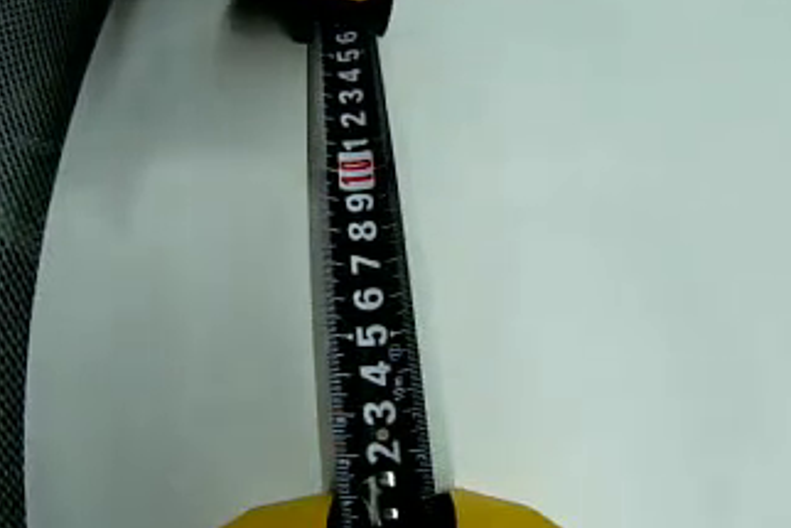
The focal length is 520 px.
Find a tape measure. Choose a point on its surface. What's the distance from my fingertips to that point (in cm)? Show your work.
Where the fingertips would meet: pixel (406, 471), depth ~ 12.5 cm
Tape measure: pixel (381, 470), depth ~ 11.1 cm
Ahead = object depth - fingertip depth = 11.1 - 12.5 = -1.4 cm
Right of the fingertips ~ -0.6 cm
Down from the fingertips ~ -0.7 cm
Straight-line distance = sqrt(ahead**2 + right**2 + down**2) = sqrt((-1.4)**2 + (-0.6)**2 + (-0.7)**2) = 1.7 cm
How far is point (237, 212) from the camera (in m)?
0.165
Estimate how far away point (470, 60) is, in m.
0.189
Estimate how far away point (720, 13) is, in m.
0.206
